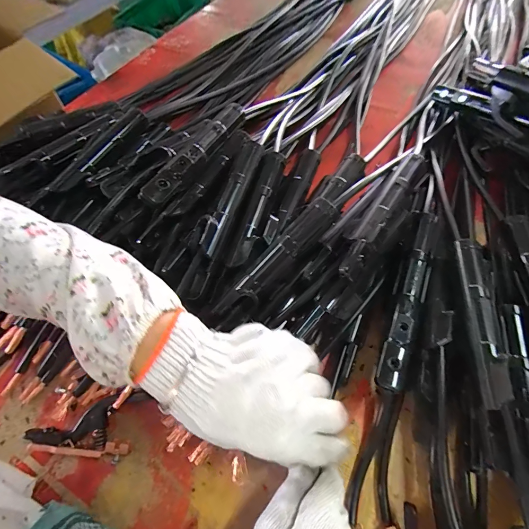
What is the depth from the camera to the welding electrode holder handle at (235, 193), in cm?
34.9
